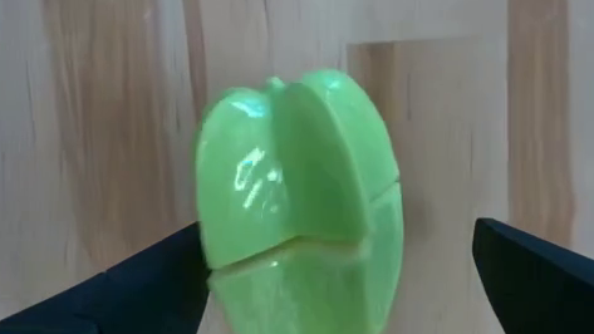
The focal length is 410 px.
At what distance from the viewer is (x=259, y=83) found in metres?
0.12

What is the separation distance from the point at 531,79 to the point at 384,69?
0.04 m

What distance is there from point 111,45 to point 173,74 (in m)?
0.02

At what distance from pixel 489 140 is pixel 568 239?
0.125 ft

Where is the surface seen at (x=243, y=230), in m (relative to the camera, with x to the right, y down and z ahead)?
(-0.011, 0.013, 0.084)

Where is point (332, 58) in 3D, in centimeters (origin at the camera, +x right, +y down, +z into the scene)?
(1.0, -3.1, 11.6)

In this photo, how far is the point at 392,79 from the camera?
11.5cm

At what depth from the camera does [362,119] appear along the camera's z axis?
84 mm

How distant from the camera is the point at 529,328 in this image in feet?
0.27

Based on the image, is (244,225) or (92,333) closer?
(92,333)

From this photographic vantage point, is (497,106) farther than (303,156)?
Yes

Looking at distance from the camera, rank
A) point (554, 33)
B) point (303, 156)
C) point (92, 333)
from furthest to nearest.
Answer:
point (554, 33)
point (303, 156)
point (92, 333)

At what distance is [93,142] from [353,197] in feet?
0.29

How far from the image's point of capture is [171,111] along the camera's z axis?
12.4 cm

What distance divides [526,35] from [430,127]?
0.116 ft

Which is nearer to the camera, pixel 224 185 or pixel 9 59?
pixel 224 185

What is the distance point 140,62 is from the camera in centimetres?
12.3

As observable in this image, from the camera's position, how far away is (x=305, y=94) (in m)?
0.08

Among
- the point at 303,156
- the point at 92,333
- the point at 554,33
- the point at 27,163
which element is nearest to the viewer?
the point at 92,333

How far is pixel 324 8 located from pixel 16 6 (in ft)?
0.31

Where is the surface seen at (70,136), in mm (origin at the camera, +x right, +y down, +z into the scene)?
(-71, -10, 130)

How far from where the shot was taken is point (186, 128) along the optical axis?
125 millimetres

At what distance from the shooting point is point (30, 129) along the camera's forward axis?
13.1cm
